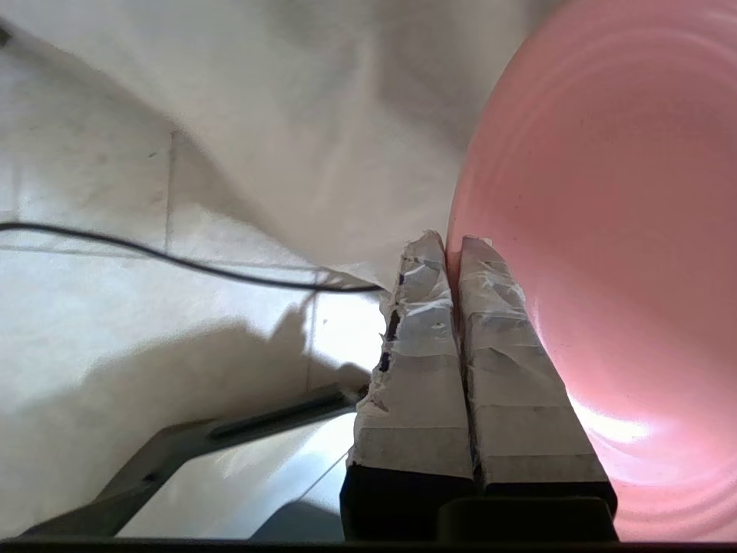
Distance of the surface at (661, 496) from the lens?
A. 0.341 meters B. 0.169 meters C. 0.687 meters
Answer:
B.
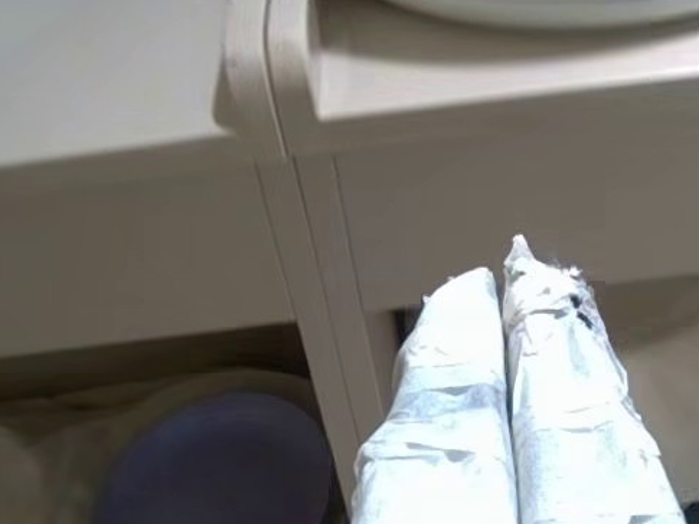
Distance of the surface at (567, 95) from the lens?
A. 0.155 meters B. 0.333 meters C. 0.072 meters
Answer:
B.
